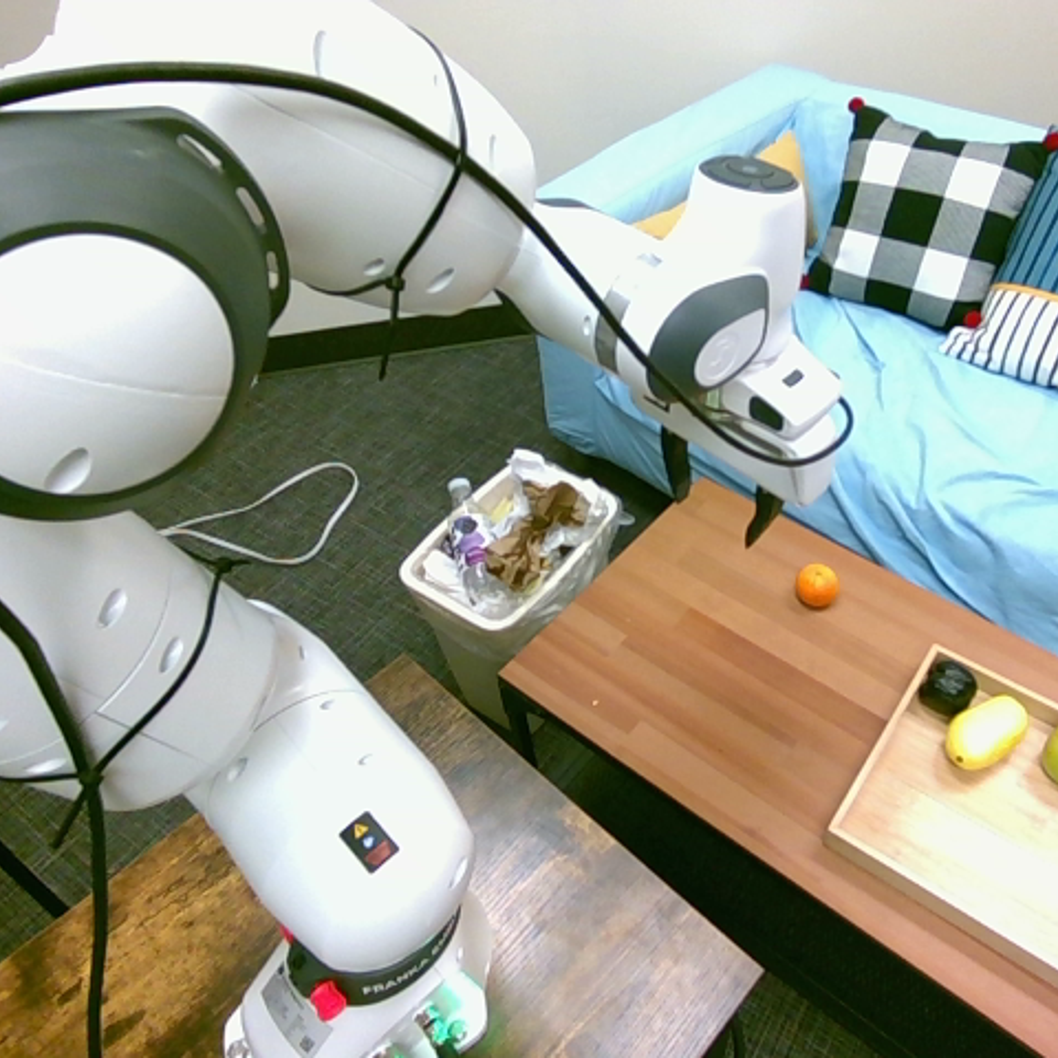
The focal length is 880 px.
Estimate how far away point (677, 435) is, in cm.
81.2
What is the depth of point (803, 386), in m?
0.677
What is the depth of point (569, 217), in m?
0.607
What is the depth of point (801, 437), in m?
0.682
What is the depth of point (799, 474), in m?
0.707
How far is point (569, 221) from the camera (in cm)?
60.4
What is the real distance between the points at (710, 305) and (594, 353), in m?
0.099
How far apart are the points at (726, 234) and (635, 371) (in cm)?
10.6
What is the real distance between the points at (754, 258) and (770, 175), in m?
0.056
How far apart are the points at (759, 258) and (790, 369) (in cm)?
11.3
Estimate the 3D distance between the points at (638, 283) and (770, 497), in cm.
26.5
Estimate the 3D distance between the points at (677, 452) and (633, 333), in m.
0.262
